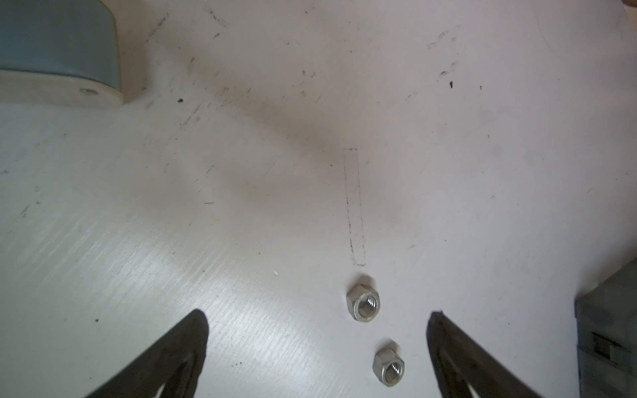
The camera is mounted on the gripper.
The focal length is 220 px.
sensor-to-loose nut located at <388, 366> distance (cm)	19.9
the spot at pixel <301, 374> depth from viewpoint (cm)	17.5
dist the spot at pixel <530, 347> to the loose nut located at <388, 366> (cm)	22.0
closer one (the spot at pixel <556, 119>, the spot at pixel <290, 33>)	spot at pixel <290, 33>
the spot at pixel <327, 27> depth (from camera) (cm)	16.1
